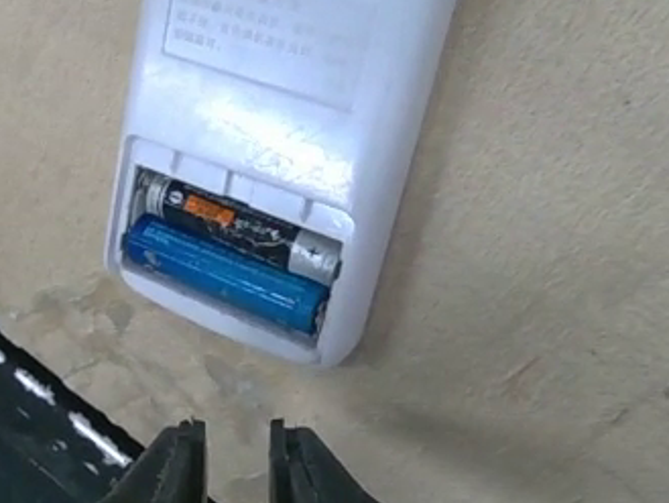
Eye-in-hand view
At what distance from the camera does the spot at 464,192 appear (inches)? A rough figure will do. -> 6 inches
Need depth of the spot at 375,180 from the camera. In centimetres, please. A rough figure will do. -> 15 centimetres
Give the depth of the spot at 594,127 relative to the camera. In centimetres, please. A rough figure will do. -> 15 centimetres
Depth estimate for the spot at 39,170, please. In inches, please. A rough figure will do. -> 8 inches
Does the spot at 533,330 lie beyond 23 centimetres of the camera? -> Nope
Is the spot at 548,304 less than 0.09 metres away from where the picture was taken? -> Nope
